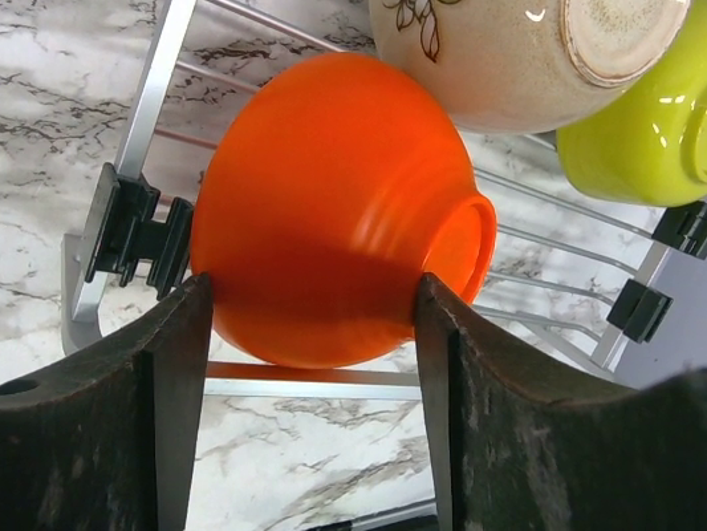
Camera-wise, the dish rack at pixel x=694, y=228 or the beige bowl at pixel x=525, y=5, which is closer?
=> the beige bowl
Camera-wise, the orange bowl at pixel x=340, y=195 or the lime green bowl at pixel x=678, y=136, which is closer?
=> the orange bowl
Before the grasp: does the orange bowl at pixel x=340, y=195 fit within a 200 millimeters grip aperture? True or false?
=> true
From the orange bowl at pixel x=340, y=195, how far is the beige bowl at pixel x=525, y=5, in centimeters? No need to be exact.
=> about 7 centimeters
